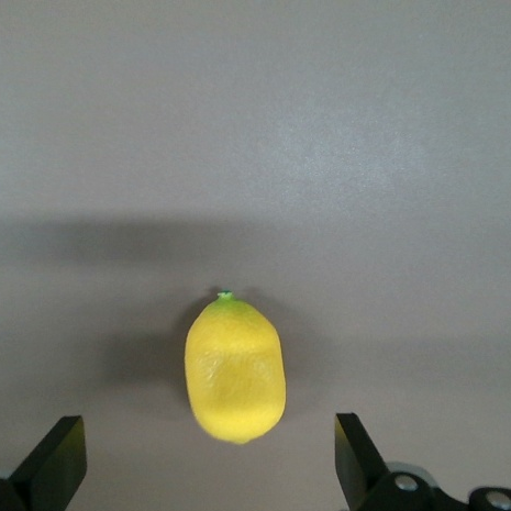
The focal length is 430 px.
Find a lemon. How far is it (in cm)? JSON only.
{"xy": [234, 370], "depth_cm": 23.6}
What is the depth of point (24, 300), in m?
0.288
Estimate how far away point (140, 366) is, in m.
0.295
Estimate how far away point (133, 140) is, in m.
0.268
